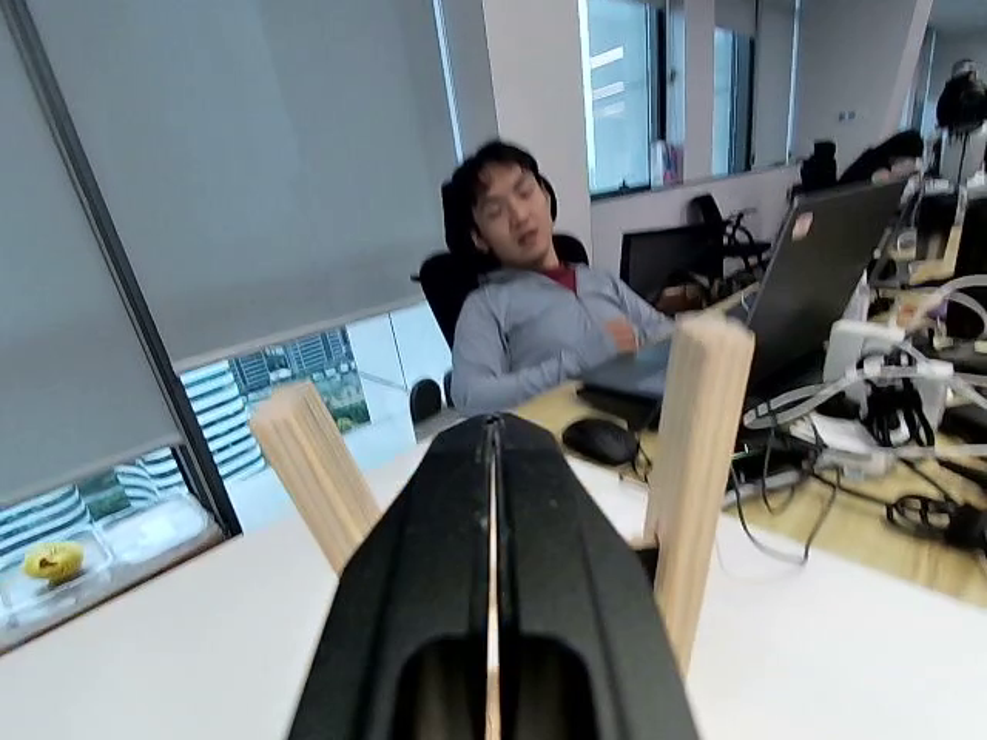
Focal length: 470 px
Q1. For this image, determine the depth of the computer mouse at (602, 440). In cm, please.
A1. 58.9

